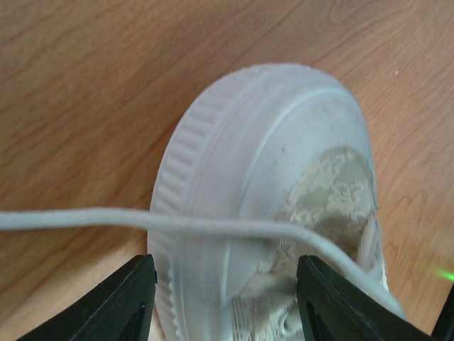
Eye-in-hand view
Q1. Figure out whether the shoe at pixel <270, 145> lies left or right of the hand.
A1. Pretty sure it's right.

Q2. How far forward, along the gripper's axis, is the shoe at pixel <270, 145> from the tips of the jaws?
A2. 0.3 inches or so.

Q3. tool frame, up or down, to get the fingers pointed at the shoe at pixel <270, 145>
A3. Move up.

